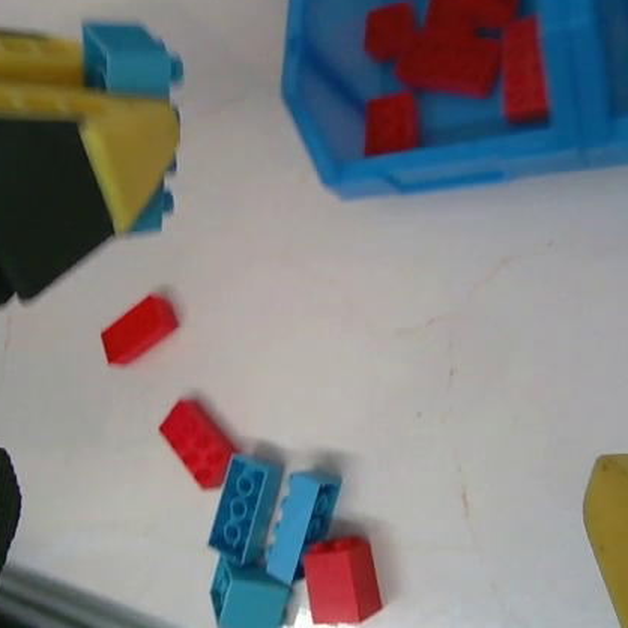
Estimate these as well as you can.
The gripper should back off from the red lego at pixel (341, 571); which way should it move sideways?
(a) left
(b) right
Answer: a
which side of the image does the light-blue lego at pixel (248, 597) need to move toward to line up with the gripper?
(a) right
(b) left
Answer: a
